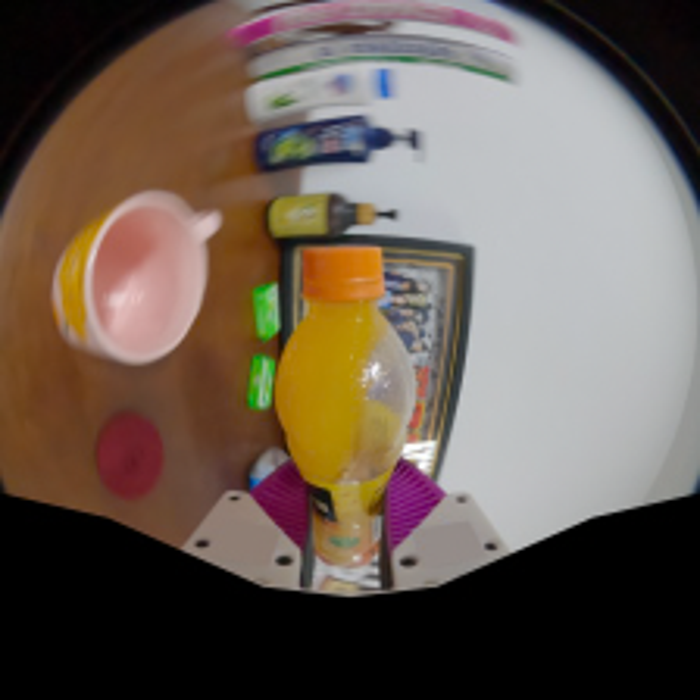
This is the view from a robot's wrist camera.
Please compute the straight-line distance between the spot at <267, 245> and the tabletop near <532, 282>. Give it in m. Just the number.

0.548

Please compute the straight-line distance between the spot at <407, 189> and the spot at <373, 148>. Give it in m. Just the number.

0.210

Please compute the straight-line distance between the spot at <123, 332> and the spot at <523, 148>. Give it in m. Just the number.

0.781

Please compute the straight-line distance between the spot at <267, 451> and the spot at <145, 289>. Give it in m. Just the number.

0.398

